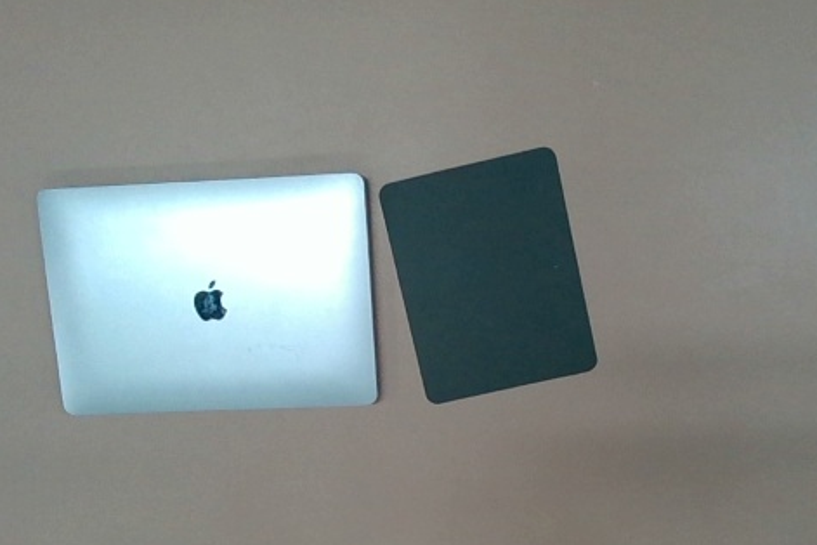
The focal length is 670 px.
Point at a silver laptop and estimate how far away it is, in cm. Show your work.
Position in the image: (203, 295)
Endpoints: (50, 305), (371, 288)
Apparent size = √((371 - 50)² + (305 - 288)²) = 321 px
Real size ≈ 30.4 cm
Distance = focal length · real size / apparent size = 670 · 30.4 / 321 = 63.5 cm
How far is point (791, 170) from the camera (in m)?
0.60
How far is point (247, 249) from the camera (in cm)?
61.1
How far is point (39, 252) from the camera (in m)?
0.62
